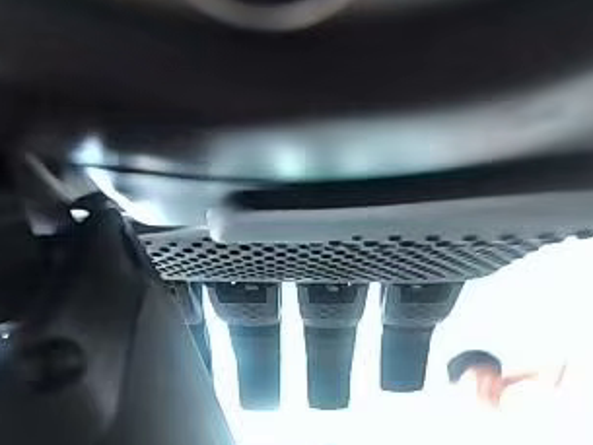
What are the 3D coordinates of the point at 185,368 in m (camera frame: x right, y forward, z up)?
(-0.014, 0.071, -0.018)

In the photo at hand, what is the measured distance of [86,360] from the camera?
0.058 m

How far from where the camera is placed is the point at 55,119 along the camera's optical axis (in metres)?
0.056

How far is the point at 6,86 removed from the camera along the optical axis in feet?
0.176

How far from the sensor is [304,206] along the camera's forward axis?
0.224 feet

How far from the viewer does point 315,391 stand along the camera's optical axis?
166 mm

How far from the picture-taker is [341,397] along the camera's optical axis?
0.170m

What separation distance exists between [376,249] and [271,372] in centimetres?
8.1

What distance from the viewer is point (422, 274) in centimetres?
10.1

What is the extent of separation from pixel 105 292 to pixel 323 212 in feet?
0.085

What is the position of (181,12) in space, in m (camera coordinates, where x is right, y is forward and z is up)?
(-0.009, 0.052, 0.016)

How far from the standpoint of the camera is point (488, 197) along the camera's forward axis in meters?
0.064

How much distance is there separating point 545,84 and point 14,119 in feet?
0.151

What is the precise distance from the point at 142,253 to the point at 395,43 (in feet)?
0.130

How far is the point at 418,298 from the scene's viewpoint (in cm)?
13.4

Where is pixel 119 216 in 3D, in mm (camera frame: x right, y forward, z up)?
(-22, 73, 0)

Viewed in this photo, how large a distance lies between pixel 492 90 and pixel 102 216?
4.5cm
